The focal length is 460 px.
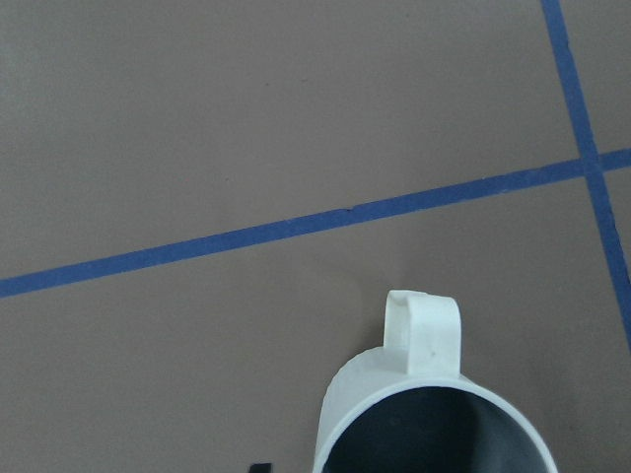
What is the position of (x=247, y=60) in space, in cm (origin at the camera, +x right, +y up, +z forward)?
(-3.8, 10.1, 26.0)

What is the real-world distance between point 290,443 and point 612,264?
0.647 ft

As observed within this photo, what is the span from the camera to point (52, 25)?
10.43 inches

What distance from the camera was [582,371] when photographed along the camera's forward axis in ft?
0.79

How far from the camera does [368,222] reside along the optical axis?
0.823 ft

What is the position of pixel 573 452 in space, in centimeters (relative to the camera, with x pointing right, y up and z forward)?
(13.5, -11.2, 23.9)

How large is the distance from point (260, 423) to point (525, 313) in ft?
0.50

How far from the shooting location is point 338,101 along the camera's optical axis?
25.6 centimetres

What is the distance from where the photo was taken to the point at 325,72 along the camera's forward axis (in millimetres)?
258

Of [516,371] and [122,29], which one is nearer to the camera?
[516,371]

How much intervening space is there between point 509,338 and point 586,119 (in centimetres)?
12.7

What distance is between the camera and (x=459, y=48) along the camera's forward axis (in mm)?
256

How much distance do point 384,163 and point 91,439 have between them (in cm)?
22.0

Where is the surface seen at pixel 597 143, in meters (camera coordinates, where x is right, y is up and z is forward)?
(0.154, 0.053, 0.250)

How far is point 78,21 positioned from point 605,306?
0.34 metres

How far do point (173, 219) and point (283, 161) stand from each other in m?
0.07

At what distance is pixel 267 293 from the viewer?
25.0 centimetres

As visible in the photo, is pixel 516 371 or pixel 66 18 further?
pixel 66 18

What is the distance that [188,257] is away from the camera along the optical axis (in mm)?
253

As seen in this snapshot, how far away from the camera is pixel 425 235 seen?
25.0 centimetres
